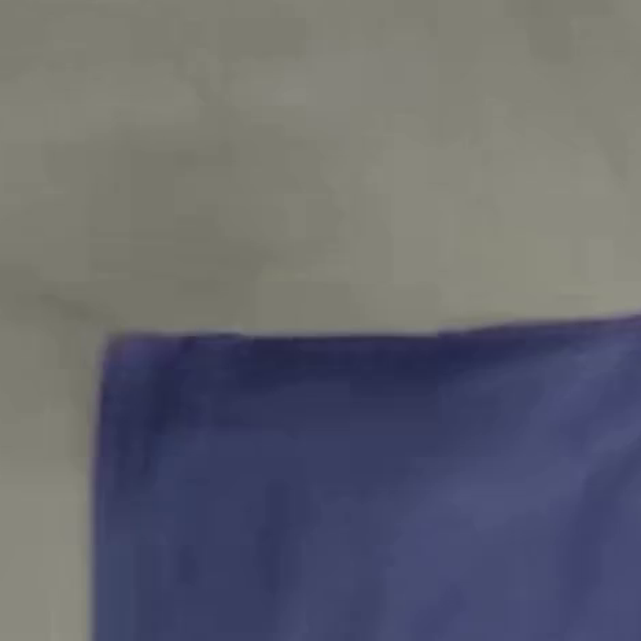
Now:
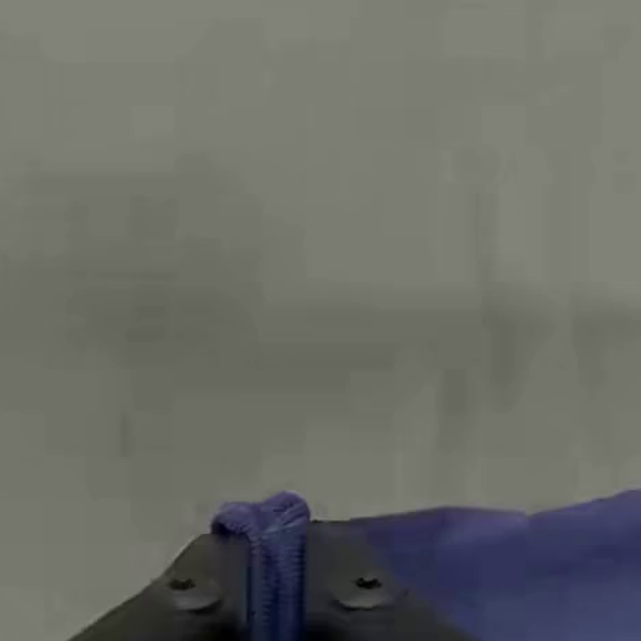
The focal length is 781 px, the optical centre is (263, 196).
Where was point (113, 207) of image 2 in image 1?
out of view
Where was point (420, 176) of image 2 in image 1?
out of view
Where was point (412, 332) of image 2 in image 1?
out of view
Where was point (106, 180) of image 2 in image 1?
out of view
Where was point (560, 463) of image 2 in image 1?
out of view
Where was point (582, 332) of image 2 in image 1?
out of view
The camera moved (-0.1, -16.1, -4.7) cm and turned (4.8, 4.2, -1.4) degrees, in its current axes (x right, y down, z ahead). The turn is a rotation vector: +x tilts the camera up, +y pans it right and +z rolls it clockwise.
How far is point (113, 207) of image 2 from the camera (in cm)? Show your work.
In image 1: out of view, so can't triangulate
Estimated depth ≈ 46.0 cm
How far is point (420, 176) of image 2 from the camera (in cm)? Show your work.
In image 1: out of view, so can't triangulate
Estimated depth ≈ 49.8 cm
